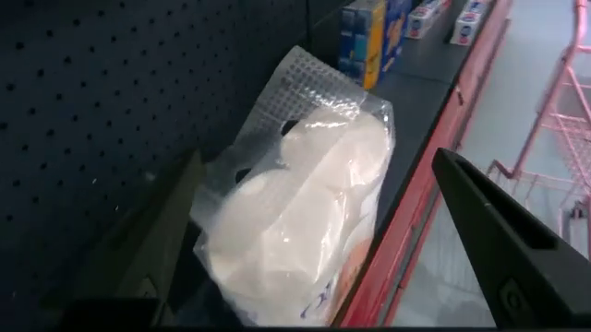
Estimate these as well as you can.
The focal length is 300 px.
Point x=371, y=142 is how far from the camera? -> approximately 19.4 cm
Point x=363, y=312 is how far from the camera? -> approximately 29.0 cm
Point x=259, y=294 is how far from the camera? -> approximately 15.1 cm
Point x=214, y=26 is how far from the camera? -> approximately 40.8 cm
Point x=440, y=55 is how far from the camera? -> approximately 58.9 cm
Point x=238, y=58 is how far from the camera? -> approximately 46.1 cm
